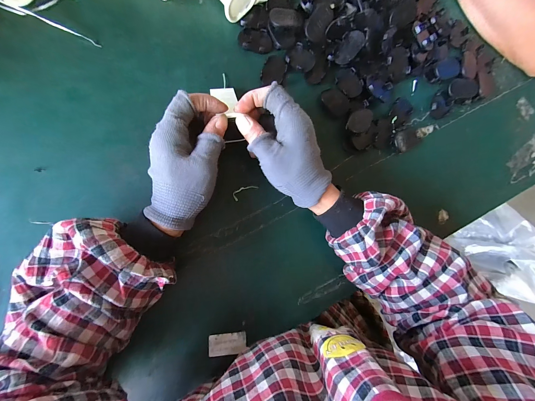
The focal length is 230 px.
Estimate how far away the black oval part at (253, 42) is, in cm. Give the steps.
Endpoints: (238, 41), (272, 41)
Actual size: about 4.5 cm
Size in pixels = 272 - 238 = 34 px
Depth = focal length * actual size / size in pixels = 230 * 4.5 / 34 = 30.4 cm
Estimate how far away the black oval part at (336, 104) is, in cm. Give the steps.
Endpoints: (335, 88), (335, 117)
Actual size: about 4.0 cm
Size in pixels = 117 - 88 = 29 px
Depth = focal length * actual size / size in pixels = 230 * 4.0 / 29 = 31.7 cm
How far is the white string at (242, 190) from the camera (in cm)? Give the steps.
Endpoints: (234, 200), (257, 186)
Actual size: about 3.4 cm
Size in pixels = sqrt((257 - 234)^2 + (200 - 186)^2) = 27 px
Depth = focal length * actual size / size in pixels = 230 * 3.4 / 27 = 29.0 cm
